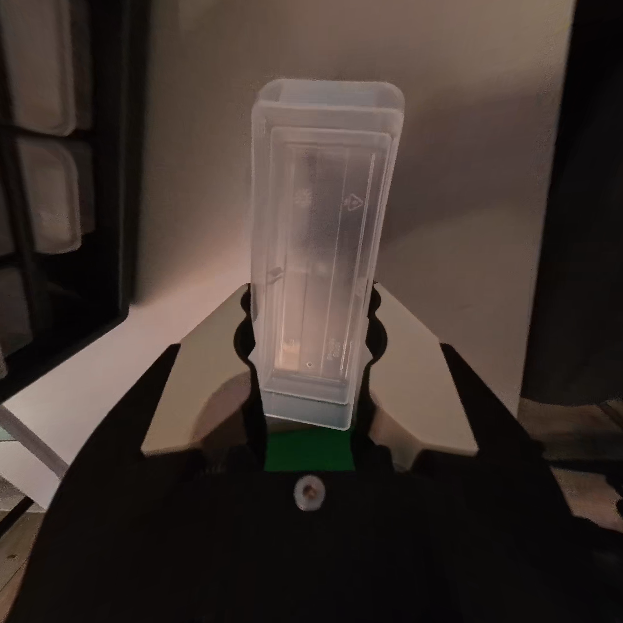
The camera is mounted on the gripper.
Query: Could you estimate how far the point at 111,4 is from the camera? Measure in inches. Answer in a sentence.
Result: The distance from the camera to the point at 111,4 is 4.6in.
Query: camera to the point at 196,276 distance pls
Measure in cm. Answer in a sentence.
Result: The point at 196,276 is at a depth of 20.1cm.
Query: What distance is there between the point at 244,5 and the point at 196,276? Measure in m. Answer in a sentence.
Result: From the point at 244,5 to the point at 196,276 it is 0.152m.
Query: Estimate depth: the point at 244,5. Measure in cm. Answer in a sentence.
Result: From where the picture was taken, the point at 244,5 is about 12.5cm away.
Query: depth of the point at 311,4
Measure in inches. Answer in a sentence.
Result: Along the camera's viewing axis, the point at 311,4 is 4.8in out.
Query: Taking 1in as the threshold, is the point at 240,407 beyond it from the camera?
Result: yes
